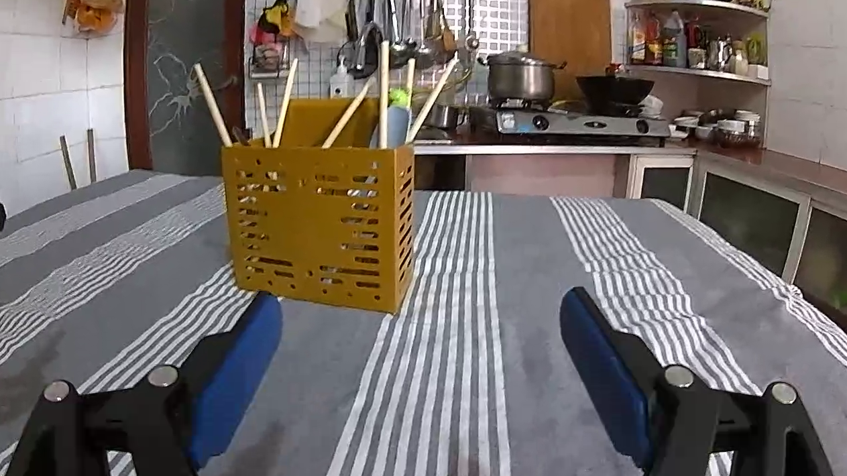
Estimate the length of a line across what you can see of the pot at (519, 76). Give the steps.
Real size ≈ 16.4 cm
Edges: (520, 100), (523, 52)
Size in pixels = sqrt((523 - 520)^2 + (100 - 52)^2) = 48 px
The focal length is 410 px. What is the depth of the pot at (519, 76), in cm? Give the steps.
Depth = focal length * real size / size in pixels = 410 * 16.4 / 48 = 140.1 cm
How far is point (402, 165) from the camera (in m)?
0.315
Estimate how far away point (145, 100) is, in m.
1.556
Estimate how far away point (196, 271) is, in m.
0.356
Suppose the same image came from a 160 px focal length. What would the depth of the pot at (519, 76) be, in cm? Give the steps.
Depth = focal length * real size / size in pixels = 160 * 16.4 / 48 = 54.7 cm
